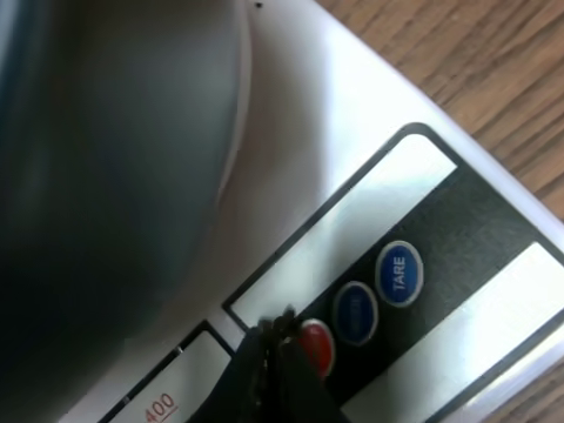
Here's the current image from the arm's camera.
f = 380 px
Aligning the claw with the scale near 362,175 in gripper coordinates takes 0.022m to the right and 0.039m up.
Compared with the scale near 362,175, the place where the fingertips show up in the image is lower.
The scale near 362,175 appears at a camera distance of 0.093m.
